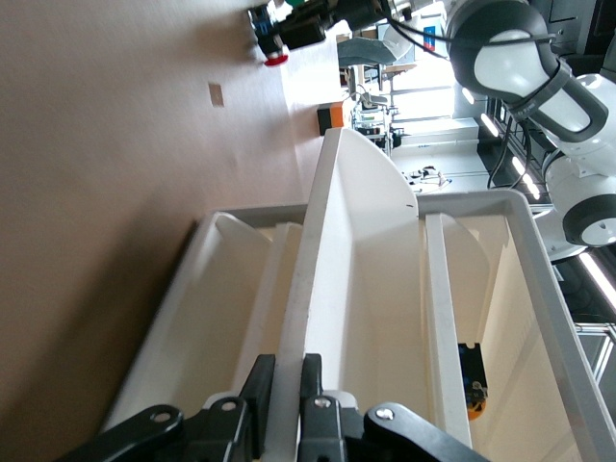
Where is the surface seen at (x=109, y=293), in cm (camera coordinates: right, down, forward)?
(-13.3, 3.8, 24.5)

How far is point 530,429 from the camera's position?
0.850 ft

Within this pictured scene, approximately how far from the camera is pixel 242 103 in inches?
18.73

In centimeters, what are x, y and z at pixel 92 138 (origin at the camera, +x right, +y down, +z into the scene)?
(-14.0, -6.2, 23.7)

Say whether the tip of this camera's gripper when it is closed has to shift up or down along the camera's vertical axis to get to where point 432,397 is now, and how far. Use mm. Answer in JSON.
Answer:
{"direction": "down", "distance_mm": 33}

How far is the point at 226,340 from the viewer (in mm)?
353

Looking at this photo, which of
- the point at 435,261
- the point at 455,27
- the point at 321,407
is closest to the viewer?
the point at 321,407

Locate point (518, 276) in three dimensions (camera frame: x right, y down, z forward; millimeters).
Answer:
(158, 32, 283)

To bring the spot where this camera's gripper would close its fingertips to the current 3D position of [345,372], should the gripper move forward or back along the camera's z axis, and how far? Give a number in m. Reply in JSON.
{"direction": "forward", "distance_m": 0.083}

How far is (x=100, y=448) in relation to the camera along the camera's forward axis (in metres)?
0.097

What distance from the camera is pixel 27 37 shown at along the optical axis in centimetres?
19.7

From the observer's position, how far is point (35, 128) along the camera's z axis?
0.653 feet

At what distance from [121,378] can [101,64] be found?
0.211 meters

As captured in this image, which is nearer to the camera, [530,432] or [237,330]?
[530,432]

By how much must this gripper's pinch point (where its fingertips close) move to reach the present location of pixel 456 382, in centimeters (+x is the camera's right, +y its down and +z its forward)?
(9.5, 2.3, 5.0)

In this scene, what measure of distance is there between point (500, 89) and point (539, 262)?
258 mm

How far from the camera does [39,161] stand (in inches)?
7.90

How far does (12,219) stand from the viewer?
7.29 inches

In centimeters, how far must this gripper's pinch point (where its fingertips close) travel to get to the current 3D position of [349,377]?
10.4

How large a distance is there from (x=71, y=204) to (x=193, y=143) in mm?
157

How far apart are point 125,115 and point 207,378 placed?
22.0cm

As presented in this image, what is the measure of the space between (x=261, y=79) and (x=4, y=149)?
0.419m

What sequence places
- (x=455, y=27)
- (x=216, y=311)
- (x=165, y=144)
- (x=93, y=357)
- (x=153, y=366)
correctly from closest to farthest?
(x=93, y=357), (x=153, y=366), (x=165, y=144), (x=216, y=311), (x=455, y=27)

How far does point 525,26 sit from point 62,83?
41.1 cm

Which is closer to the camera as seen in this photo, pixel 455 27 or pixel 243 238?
pixel 243 238

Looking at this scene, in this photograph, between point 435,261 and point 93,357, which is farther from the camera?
point 435,261

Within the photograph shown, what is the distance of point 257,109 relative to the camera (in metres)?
0.530
